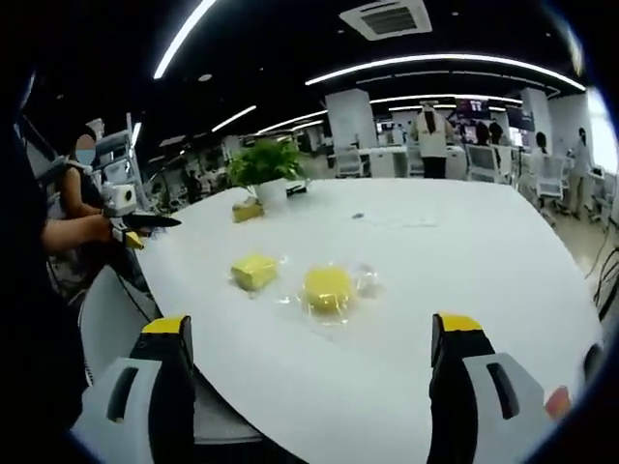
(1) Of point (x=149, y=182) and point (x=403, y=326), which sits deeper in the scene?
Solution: Looks like point (x=149, y=182).
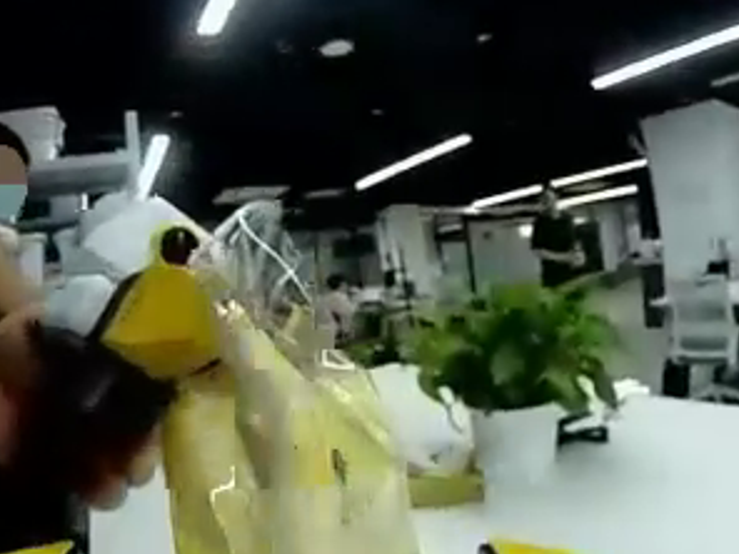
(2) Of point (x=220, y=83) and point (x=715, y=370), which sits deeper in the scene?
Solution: Looks like point (x=220, y=83).
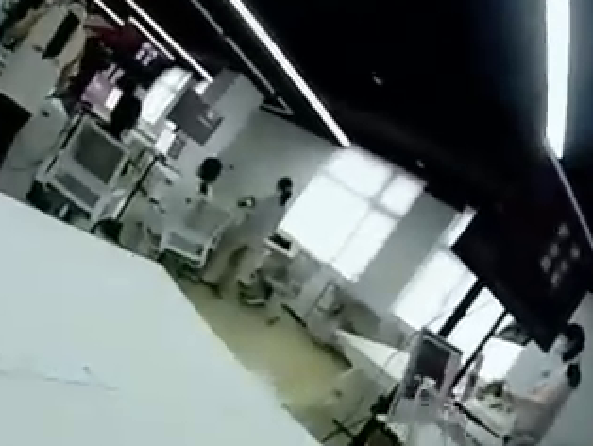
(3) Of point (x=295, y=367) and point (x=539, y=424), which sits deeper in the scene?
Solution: Looks like point (x=295, y=367).
